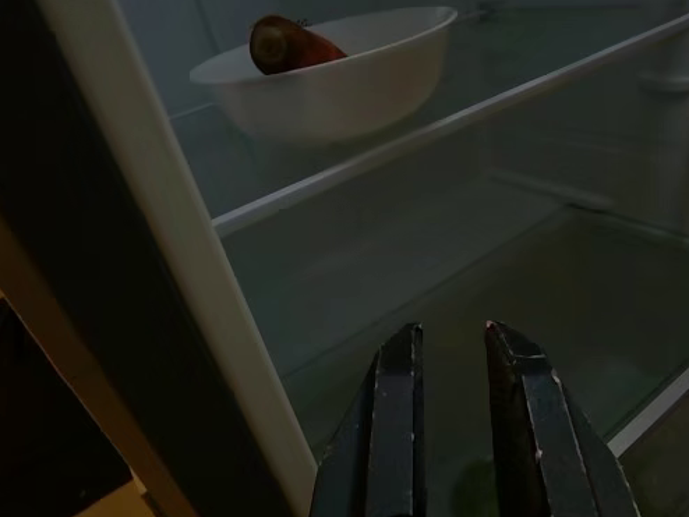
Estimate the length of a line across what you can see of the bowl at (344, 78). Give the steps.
Real size: about 12.8 cm
Endpoints: (225, 112), (445, 50)
Size in the image = sqrt((445 - 225)^2 + (112 - 50)^2) = 229 px
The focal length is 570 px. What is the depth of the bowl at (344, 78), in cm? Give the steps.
Distance = focal length * real size / size in the image = 570 * 12.8 / 229 = 31.9 cm
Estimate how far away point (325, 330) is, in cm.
54.3
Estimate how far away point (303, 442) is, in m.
0.21
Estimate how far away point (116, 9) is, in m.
0.13
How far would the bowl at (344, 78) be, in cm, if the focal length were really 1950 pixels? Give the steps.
Distance = focal length * real size / size in the image = 1950 * 12.8 / 229 = 109.0 cm
